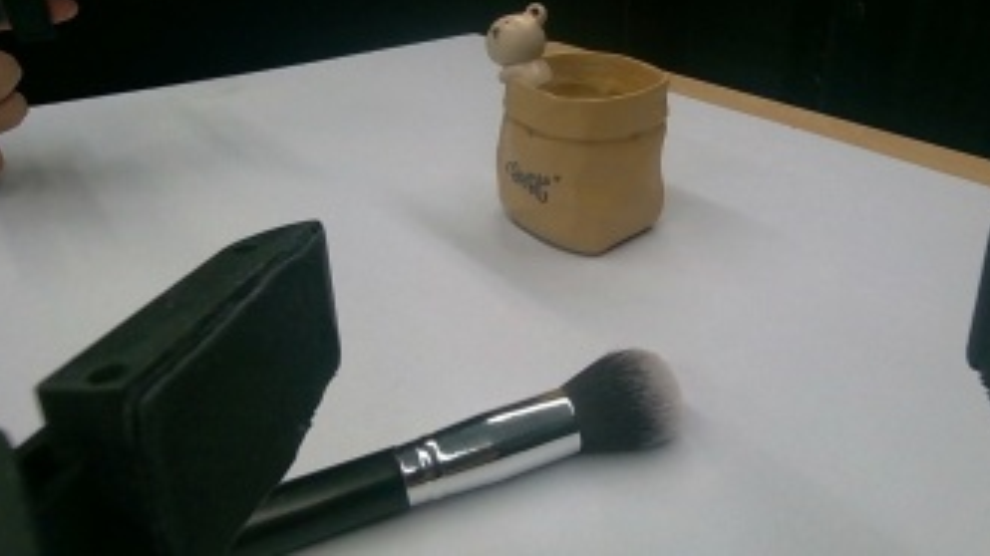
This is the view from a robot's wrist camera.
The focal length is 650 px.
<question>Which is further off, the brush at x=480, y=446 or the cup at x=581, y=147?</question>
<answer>cup</answer>
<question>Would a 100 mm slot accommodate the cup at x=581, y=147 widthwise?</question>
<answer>yes</answer>
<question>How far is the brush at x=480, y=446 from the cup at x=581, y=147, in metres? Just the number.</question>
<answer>0.137</answer>
